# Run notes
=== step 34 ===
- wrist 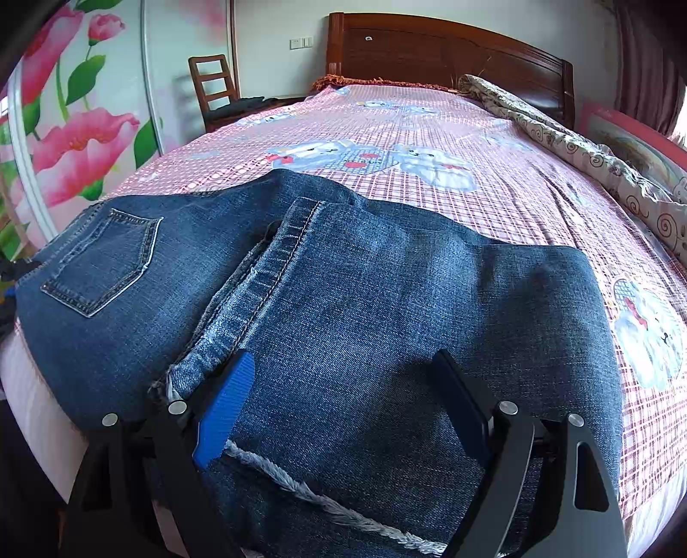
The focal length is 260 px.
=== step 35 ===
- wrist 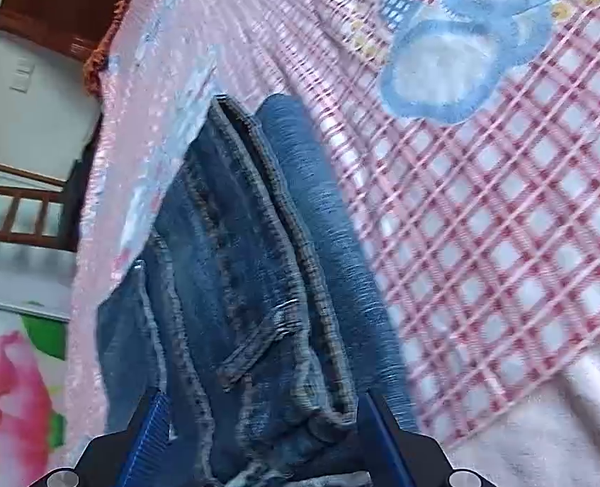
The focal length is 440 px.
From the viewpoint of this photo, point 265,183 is nineteen centimetres away.
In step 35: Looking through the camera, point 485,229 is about thirteen centimetres away.
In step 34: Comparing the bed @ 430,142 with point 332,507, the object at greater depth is the bed @ 430,142.
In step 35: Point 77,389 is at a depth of fifty-eight centimetres.
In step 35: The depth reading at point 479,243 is fourteen centimetres.
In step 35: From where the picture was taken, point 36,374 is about one hundred thirty-nine centimetres away.
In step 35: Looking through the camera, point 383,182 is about eighteen centimetres away.
